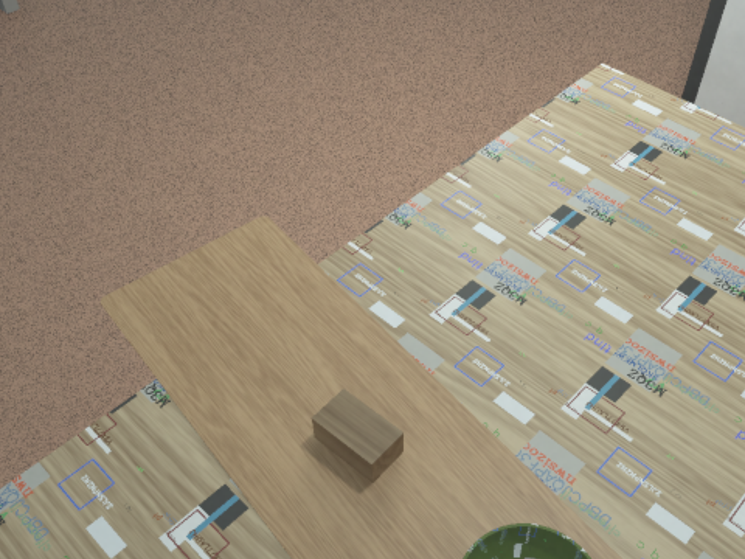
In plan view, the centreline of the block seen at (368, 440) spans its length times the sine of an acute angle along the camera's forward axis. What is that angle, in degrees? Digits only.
42
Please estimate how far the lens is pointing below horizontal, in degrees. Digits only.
47
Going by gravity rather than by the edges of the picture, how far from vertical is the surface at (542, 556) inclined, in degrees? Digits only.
42
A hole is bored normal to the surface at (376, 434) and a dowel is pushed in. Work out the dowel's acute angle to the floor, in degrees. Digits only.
90
